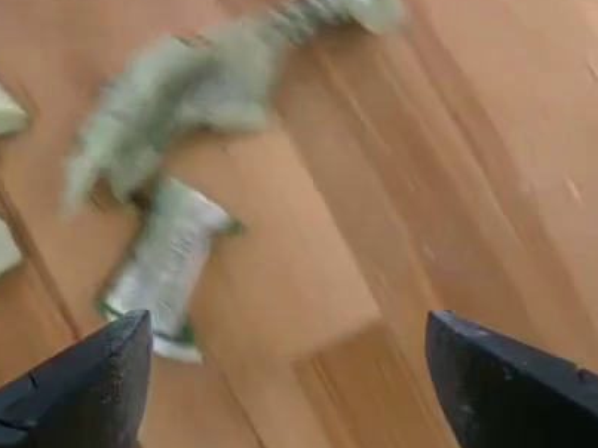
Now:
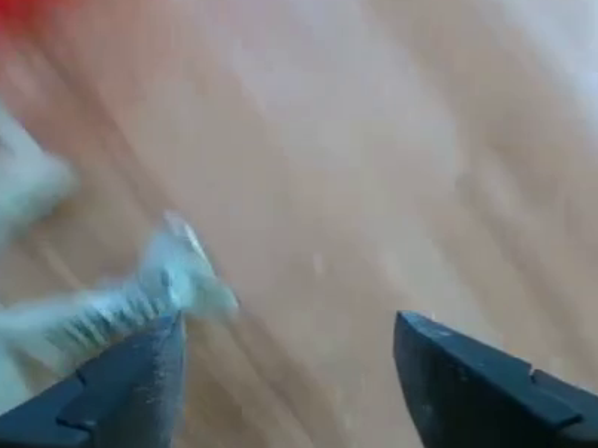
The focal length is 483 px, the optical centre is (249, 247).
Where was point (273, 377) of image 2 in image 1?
[458, 99]
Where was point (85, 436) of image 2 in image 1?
on the gripper
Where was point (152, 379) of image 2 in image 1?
on the gripper
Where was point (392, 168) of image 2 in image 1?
out of view
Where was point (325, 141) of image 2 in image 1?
out of view
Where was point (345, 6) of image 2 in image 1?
out of view
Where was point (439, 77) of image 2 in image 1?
out of view
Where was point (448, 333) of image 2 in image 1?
on the gripper
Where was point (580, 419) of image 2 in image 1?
on the gripper
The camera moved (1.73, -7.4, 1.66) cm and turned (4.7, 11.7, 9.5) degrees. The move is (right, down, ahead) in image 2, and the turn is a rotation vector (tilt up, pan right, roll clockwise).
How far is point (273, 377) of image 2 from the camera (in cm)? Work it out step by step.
Match in image 1: (458, 99)
Lens distortion: small
With the camera's turn undone = (458, 99) rotated by (-4.7, -11.7, -9.5) degrees = (325, 127)
Disparity in y = 127 - 377 = -250 px
Pixels from centre = 127 - 247 = -120 px
Depth = (focal length × move down - pixels from centre × move ahead) / disparity = (483 × (-7.4) - (-120) × 1.66) / (-250) = (-3574.2 - (-199.2)) / (-250) = -3375 / (-250) = 13.5 cm
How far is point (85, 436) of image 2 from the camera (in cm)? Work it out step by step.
Match in image 1: it moves with the camera, so can't triangulate
Depth by eye ≈ 5.7 cm
